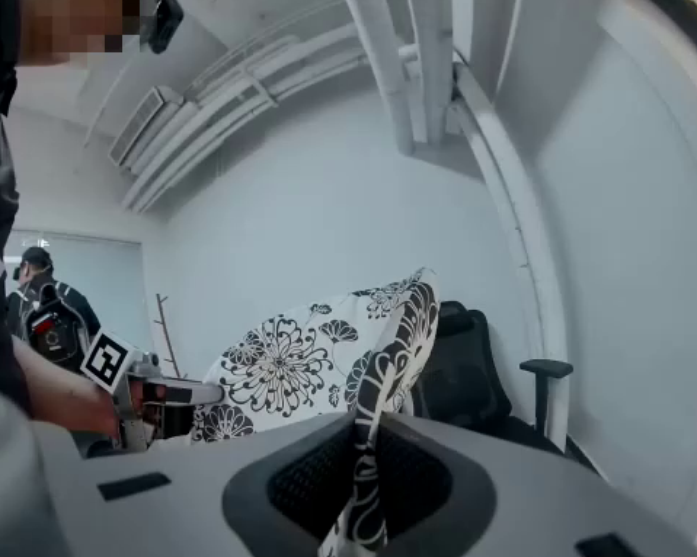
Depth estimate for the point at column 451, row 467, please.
Its depth is about 0.05 m.
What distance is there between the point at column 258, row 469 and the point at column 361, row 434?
0.05 m
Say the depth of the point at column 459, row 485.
The point at column 459, row 485 sits about 0.04 m away.
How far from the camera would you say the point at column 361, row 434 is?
I'd estimate 0.08 m.
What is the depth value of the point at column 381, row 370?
0.10 m or so.
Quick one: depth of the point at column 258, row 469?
Close to 0.05 m.
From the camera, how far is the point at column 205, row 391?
Roughly 0.25 m from the viewpoint.
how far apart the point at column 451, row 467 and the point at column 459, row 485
Around 0.01 m.
